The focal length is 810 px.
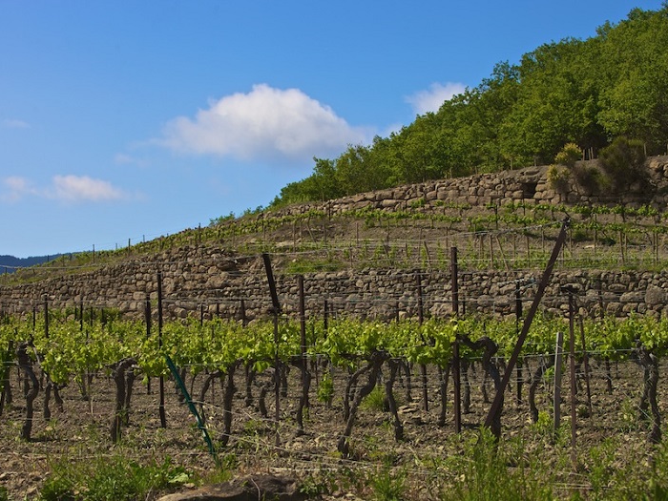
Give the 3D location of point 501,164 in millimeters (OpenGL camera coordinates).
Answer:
(8635, 4428, -41739)

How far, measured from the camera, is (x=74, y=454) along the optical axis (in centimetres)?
827

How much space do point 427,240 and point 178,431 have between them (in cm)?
1733

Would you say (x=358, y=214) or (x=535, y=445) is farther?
(x=358, y=214)

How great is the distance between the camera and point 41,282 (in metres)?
30.3

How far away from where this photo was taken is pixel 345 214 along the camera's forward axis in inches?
1212

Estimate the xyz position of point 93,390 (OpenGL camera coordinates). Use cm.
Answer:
(-434, -252, -1452)

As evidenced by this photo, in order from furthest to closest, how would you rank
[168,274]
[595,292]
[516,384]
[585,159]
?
[585,159] > [168,274] > [595,292] > [516,384]

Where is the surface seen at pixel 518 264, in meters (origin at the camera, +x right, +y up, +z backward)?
(5.09, -0.39, -22.31)

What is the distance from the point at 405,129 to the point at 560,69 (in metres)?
11.6

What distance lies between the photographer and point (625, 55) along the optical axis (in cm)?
4453

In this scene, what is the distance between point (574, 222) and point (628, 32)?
3041 centimetres

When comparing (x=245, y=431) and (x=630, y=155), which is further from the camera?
(x=630, y=155)

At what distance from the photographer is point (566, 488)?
6069 mm

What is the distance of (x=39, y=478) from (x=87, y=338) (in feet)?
25.5

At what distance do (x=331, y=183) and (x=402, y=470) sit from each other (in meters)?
46.4

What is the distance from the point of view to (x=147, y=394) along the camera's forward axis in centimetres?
1414

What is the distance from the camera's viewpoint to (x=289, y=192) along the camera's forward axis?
6929 cm

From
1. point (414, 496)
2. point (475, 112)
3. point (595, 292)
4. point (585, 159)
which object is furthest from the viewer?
point (475, 112)

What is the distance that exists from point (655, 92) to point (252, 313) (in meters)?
21.1

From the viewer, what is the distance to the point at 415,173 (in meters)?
41.8

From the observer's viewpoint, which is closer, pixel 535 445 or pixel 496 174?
pixel 535 445

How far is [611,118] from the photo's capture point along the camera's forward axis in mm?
36418
